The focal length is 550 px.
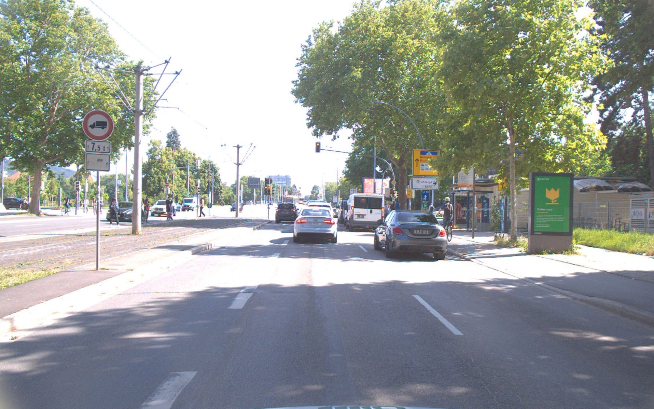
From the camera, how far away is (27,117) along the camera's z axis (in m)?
47.6

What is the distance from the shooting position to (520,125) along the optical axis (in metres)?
19.7

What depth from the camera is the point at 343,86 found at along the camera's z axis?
3861 cm

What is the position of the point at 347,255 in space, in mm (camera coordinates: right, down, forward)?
(623, 1505, 17120)

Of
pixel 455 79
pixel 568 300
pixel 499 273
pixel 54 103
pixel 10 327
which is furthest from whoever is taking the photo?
pixel 54 103

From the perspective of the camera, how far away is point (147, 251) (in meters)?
16.3

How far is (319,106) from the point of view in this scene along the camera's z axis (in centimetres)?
4091

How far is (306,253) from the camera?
694 inches

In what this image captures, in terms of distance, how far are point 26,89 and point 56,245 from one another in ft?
97.2

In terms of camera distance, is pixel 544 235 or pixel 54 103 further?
pixel 54 103

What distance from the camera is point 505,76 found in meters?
18.1

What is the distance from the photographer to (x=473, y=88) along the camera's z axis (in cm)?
1913

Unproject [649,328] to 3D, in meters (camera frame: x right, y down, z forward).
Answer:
(4.41, 1.62, 7.51)

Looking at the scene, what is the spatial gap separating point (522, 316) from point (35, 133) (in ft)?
153

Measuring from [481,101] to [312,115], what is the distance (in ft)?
79.8

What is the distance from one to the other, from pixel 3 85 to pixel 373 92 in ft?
95.8

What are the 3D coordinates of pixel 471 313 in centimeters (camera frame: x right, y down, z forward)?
(216, 155, 822)

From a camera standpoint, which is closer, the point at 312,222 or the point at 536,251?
the point at 536,251

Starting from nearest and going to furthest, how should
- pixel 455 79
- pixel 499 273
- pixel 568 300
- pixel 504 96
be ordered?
pixel 568 300 → pixel 499 273 → pixel 504 96 → pixel 455 79

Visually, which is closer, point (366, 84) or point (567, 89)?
point (567, 89)

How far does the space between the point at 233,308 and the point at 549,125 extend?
1627 cm

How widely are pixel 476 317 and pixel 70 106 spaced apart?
50.6 meters

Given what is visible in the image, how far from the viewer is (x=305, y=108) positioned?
40017 mm
